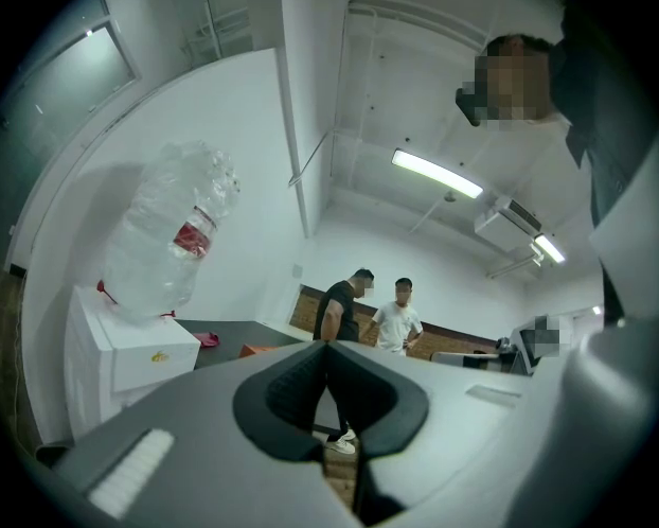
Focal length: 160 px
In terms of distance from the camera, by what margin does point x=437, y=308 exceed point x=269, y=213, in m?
1.15 metres
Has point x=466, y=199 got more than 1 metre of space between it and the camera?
yes
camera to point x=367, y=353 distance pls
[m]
0.09 metres
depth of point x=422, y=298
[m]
2.35 metres
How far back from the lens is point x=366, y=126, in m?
1.66 metres
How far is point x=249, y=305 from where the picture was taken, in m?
1.28 metres
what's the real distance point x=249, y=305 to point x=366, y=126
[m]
2.45 metres
